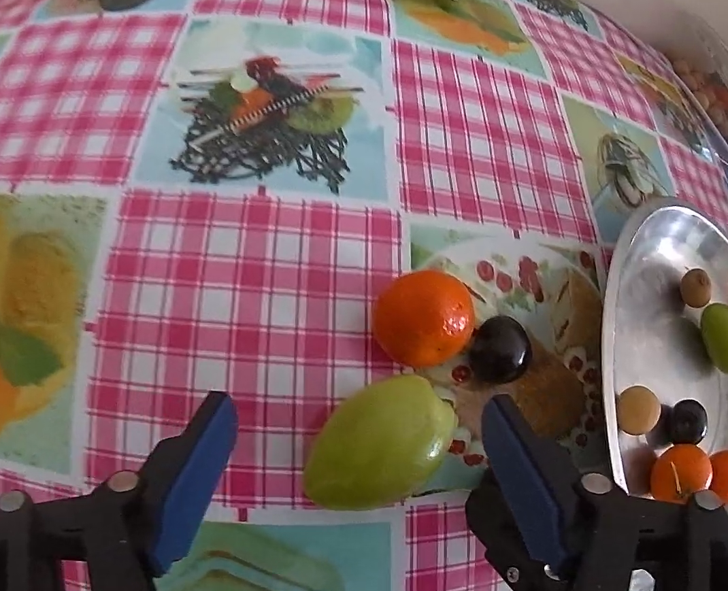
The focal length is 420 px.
The 3D distance between the spot at pixel x=537, y=128 and the spot at pixel x=47, y=475 comes to 12.2 inches.
Relative to the camera, the spot at pixel x=537, y=128 is deeper than the spot at pixel x=99, y=140 by 2.9 inches.
The estimated depth of the spot at pixel x=192, y=74 from the camera is 7.1 inches.
The distance between the lens and the spot at pixel x=473, y=470 is 6.3 inches.
